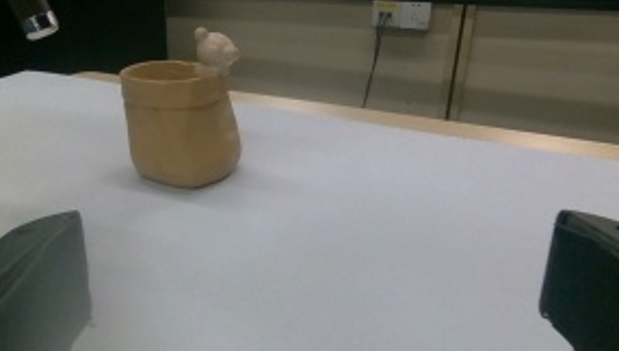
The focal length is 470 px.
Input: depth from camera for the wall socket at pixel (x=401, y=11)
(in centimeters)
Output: approx. 142.3 centimeters
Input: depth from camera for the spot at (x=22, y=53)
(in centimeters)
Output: approx. 108.4 centimeters
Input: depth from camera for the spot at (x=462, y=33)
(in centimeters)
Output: approx. 141.8 centimeters
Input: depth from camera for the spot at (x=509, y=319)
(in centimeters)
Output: approx. 22.4 centimeters
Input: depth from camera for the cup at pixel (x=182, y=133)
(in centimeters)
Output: approx. 31.6 centimeters
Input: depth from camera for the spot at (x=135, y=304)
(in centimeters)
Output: approx. 22.6 centimeters
